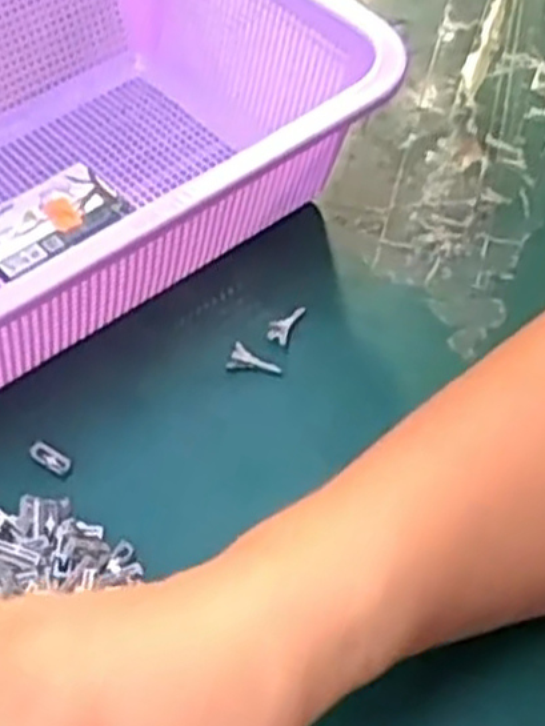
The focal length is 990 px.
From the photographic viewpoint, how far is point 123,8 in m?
0.485

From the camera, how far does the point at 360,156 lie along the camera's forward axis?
1.543 ft

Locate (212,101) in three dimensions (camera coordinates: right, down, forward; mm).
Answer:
(-30, -125, 487)

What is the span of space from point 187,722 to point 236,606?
0.106 ft

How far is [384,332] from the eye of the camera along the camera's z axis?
40.9 centimetres

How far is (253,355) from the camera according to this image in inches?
15.39

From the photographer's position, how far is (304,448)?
1.234ft

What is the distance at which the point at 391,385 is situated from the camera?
39.5 cm

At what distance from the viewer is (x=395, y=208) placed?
449 millimetres

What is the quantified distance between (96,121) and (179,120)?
0.140 ft

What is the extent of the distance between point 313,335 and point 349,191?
8.2 centimetres

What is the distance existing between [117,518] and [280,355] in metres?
0.095

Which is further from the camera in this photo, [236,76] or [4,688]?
[236,76]

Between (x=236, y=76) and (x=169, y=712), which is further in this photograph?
(x=236, y=76)

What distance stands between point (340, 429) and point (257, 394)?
0.113ft

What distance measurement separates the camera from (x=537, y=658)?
1.003ft

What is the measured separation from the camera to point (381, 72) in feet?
1.257

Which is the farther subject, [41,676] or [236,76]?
[236,76]

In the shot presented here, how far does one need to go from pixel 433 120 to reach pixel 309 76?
7.7 centimetres

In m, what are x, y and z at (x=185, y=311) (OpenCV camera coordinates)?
(-0.037, -0.021, 0.412)

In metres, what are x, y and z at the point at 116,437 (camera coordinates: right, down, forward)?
(-0.060, 0.029, 0.373)
